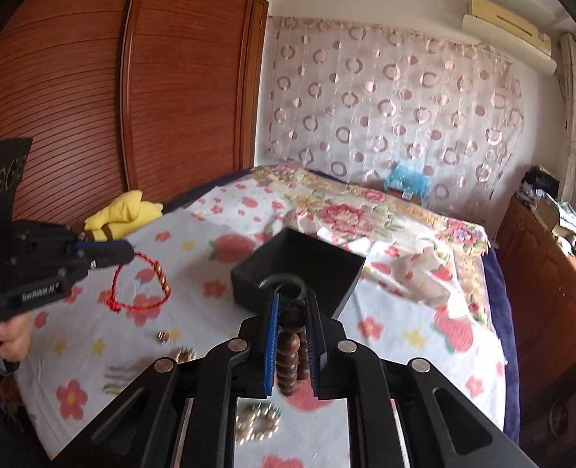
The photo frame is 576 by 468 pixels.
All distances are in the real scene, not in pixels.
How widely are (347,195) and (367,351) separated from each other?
4.235ft

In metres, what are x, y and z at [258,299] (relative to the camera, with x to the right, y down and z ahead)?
(-0.033, 0.074, 0.263)

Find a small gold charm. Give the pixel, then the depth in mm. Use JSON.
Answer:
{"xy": [162, 337], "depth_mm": 236}

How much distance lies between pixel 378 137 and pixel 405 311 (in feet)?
6.041

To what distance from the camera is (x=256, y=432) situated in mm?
163

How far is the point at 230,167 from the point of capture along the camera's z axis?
1354mm

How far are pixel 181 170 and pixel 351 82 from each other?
1.542 m

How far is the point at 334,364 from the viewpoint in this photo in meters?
0.073

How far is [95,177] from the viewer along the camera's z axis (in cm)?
66.4

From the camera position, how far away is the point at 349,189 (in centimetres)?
135.6

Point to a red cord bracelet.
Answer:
[140, 286]

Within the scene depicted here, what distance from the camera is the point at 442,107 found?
54.92 inches

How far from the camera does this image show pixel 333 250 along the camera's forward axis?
32.7 centimetres

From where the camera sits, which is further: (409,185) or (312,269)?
(409,185)

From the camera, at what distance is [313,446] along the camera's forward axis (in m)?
0.153

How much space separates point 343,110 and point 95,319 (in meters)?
2.088

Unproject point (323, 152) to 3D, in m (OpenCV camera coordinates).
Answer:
(0.323, -0.738, 2.068)

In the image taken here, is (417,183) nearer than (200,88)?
No

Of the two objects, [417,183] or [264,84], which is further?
[264,84]
